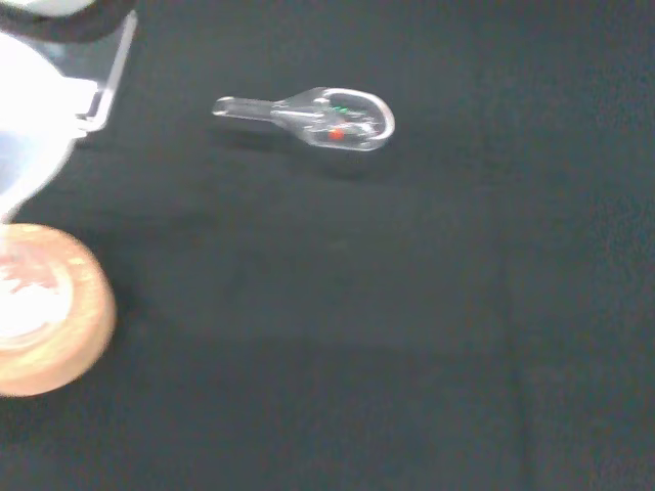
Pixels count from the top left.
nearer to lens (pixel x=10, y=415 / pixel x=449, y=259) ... Pixel x=10, y=415
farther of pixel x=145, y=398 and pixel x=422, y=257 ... Pixel x=422, y=257
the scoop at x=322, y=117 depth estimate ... 381 millimeters
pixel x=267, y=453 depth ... 309 millimeters
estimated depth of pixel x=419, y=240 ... 375 millimeters
